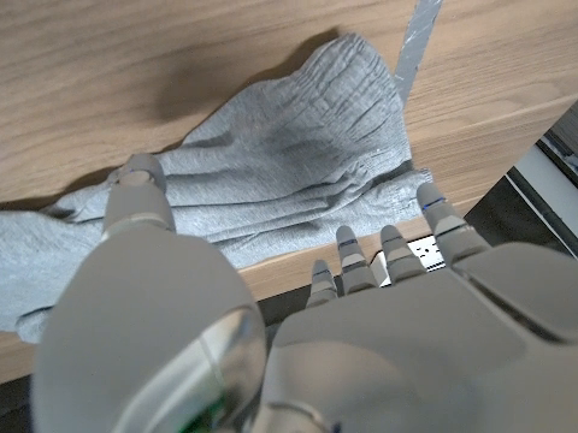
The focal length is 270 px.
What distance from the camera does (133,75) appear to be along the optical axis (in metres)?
0.145

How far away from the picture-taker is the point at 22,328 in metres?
0.308

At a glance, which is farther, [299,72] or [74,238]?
[74,238]

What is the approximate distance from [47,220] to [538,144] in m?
1.838

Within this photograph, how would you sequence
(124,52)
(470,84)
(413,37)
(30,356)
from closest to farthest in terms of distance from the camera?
1. (124,52)
2. (413,37)
3. (470,84)
4. (30,356)

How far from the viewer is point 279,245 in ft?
0.845

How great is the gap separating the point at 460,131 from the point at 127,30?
0.280 m

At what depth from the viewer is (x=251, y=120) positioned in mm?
164

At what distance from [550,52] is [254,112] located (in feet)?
0.785

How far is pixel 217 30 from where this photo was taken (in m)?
0.140

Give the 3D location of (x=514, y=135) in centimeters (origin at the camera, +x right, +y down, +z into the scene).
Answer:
(24.8, -8.1, 30.1)

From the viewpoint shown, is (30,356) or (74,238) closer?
(74,238)

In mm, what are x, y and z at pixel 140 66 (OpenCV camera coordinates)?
(-79, -73, 144)

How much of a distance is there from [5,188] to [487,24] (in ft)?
1.091

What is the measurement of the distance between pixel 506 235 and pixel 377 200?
0.450 m

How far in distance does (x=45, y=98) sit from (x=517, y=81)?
0.336 meters

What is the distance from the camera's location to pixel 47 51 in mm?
128

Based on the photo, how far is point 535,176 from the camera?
1279 millimetres

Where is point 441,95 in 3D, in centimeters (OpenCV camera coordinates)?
(12.2, -8.9, 22.0)

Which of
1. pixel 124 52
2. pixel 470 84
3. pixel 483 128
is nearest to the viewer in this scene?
pixel 124 52

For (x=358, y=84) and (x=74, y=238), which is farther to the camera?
(x=74, y=238)

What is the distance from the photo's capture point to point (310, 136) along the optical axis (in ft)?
0.568

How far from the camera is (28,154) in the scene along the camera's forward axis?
163 mm
